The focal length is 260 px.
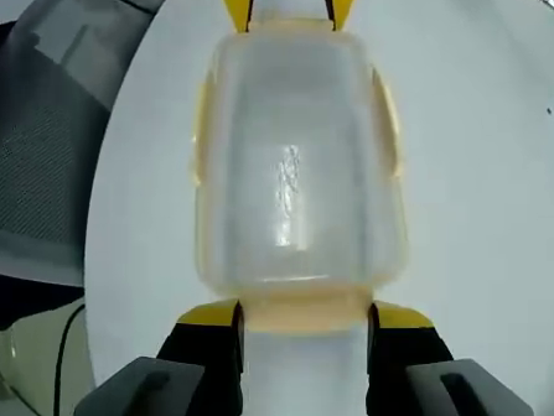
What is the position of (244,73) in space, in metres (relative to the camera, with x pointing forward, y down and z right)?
(0.209, -0.118, -0.030)

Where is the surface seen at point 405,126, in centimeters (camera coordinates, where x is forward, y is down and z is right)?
(21.5, -7.5, 11.9)

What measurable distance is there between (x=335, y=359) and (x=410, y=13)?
417mm

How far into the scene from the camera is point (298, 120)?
0.660ft

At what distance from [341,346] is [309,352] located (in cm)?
2.5

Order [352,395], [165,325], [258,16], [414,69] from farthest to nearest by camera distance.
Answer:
[258,16]
[414,69]
[165,325]
[352,395]

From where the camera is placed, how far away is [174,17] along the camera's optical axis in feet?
0.93

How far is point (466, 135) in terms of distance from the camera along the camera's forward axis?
0.21 metres

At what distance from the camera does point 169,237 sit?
0.700 feet

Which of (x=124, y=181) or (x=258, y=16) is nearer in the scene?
(x=124, y=181)

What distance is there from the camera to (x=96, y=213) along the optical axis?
22.7 cm

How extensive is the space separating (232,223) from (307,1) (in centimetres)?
29.9

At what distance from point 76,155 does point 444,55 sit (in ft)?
1.52

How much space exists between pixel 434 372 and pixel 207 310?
84 mm

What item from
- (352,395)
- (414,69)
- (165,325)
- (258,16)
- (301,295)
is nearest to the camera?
(301,295)

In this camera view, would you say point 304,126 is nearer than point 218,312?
No

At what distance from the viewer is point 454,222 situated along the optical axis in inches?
7.54

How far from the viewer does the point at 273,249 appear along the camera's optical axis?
17.6 cm

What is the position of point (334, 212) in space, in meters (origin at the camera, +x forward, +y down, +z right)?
(0.179, 0.003, 0.039)

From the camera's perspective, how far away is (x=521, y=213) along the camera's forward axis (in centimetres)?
18.3

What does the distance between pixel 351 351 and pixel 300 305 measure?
0.10 meters

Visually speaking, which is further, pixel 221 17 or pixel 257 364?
pixel 221 17

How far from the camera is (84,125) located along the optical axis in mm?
257
